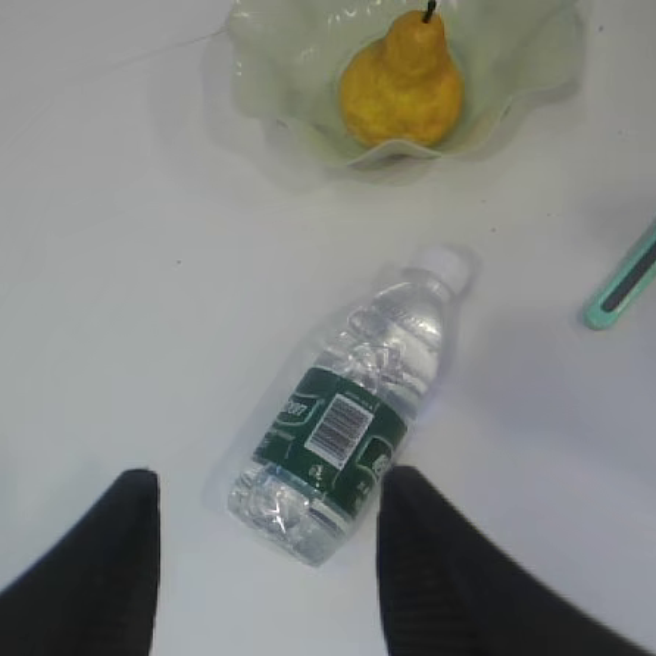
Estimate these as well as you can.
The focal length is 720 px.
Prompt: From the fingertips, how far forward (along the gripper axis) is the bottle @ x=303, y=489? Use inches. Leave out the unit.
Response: 7.4

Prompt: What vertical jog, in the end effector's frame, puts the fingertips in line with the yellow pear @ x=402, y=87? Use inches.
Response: 2.1 up

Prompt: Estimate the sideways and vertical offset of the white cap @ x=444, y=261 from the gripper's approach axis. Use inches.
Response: 3.8 right, 1.3 down

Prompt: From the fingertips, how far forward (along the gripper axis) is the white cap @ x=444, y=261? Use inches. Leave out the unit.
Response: 10.8

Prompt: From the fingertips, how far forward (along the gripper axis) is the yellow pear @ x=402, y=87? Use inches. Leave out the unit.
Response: 13.5

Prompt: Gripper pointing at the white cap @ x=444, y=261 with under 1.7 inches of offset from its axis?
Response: Nope.

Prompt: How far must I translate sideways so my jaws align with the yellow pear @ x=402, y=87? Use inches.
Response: 3.2 right

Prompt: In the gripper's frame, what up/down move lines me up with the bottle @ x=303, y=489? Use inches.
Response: 4.6 down

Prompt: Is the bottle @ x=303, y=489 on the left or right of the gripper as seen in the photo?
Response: right

